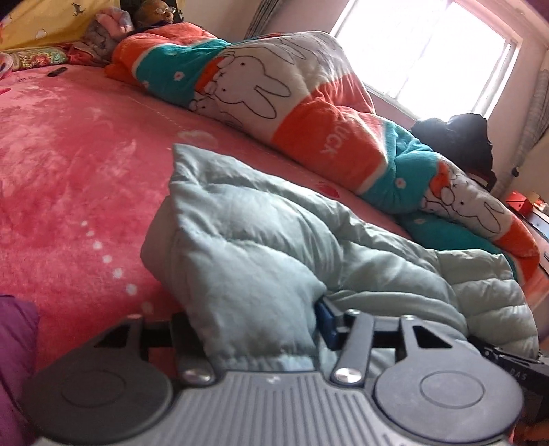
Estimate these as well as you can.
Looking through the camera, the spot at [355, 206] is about 18.4 in away.
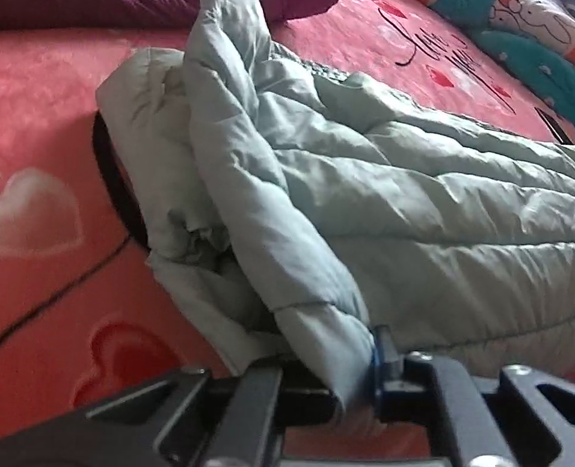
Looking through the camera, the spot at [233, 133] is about 5.2 in away.
